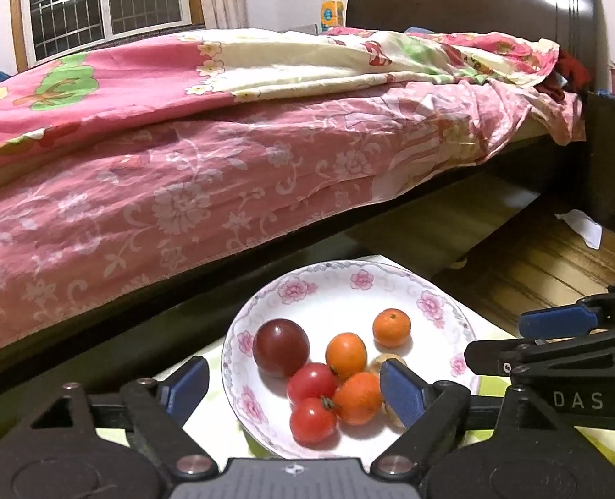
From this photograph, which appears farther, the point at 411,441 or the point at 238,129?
the point at 238,129

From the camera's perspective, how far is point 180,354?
261mm

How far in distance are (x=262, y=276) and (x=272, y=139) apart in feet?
0.374

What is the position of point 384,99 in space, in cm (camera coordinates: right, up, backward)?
(8.5, 16.6, -34.5)

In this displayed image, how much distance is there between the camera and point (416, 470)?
0.178 ft

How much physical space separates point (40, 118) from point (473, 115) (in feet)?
1.707

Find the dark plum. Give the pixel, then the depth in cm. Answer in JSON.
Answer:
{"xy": [281, 348], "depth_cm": 22.3}

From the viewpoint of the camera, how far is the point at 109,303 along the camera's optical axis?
219mm

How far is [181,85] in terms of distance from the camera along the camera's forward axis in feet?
0.883

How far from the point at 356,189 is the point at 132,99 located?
0.222m

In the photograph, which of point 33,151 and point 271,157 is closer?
point 33,151

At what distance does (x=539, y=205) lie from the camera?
3.527 ft

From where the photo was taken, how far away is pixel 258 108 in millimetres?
280

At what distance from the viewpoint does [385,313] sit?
253 millimetres

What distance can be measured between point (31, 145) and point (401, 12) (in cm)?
205.5

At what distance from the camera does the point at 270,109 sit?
28.4 centimetres

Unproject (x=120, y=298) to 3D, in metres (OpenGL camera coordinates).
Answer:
(-0.139, -0.034, -0.224)

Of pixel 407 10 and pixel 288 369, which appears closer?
pixel 288 369
